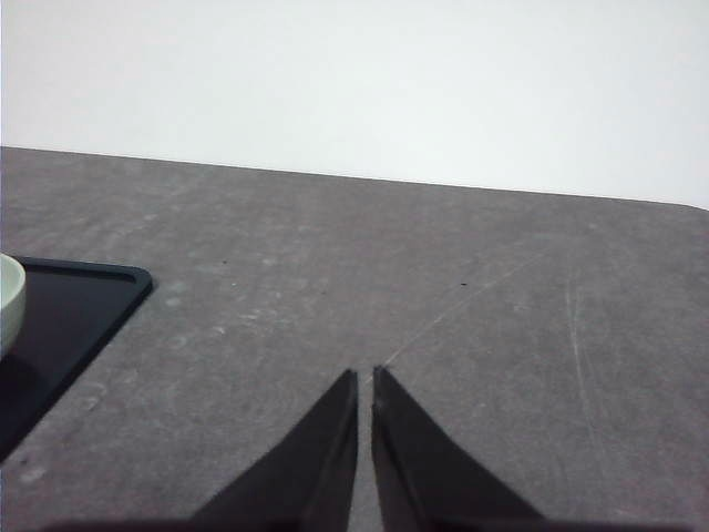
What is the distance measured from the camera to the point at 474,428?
307 millimetres

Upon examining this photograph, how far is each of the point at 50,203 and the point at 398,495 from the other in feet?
2.023

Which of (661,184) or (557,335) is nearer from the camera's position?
(557,335)

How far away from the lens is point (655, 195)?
711 mm

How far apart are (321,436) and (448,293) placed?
371 millimetres

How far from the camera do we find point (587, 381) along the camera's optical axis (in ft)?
1.165

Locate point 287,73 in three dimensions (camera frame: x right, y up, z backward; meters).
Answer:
(-0.102, 0.254, -0.668)

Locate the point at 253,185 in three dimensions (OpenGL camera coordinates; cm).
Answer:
(-14.9, 10.6, -67.3)

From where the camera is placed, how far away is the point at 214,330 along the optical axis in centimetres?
37.7

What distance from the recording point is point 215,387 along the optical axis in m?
0.324

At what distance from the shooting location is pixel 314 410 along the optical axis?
0.101m

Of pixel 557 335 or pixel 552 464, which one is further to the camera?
pixel 557 335

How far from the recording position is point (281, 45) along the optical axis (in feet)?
2.143

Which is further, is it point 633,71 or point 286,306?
point 633,71

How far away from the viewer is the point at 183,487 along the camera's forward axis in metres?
0.259

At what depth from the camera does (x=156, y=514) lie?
9.59 inches

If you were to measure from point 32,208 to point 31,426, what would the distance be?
354 mm

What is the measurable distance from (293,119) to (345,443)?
65.6cm

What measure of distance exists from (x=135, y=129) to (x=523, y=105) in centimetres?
54.0

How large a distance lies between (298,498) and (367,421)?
0.798 feet

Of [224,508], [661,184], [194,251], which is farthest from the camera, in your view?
[661,184]

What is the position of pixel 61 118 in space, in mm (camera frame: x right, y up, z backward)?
(-432, 209, -719)

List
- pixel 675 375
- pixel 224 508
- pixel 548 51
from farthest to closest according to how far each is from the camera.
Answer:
pixel 548 51 > pixel 675 375 > pixel 224 508
